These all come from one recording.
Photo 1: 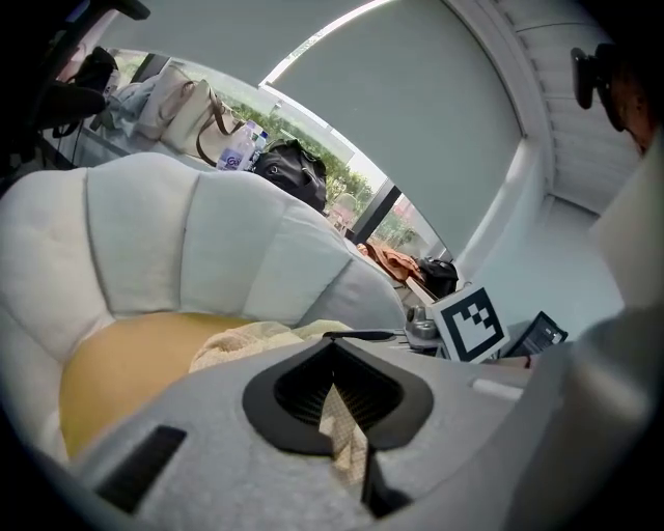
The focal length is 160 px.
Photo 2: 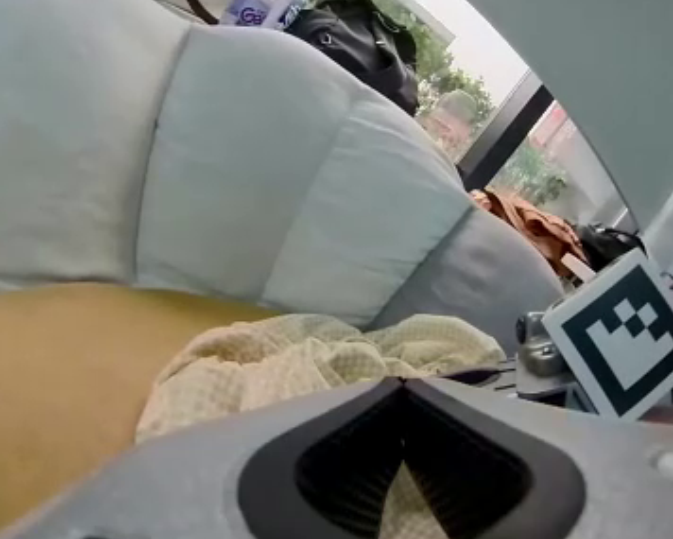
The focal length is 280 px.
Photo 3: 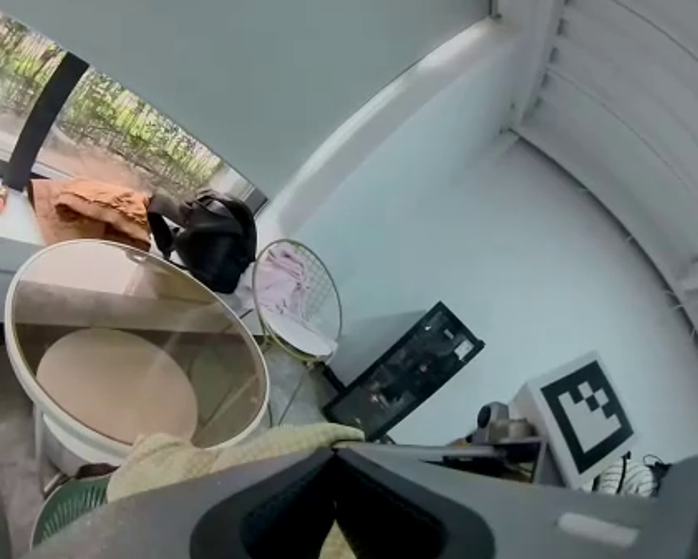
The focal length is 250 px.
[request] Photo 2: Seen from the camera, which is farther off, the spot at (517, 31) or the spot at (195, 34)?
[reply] The spot at (517, 31) is further away.
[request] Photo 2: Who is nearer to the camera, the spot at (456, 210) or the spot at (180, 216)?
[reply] The nearer one is the spot at (180, 216).
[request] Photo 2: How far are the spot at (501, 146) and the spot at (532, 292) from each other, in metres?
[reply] approx 0.624 m
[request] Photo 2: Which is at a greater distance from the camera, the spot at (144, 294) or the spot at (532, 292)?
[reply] The farther one is the spot at (532, 292).
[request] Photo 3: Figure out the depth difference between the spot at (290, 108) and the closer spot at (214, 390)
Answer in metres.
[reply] I'd say 0.242 m.
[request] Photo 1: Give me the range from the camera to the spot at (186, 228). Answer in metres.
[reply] The camera is 0.255 m from the spot at (186, 228).
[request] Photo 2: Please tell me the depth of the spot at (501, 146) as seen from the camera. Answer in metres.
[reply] Estimated at 0.713 m.
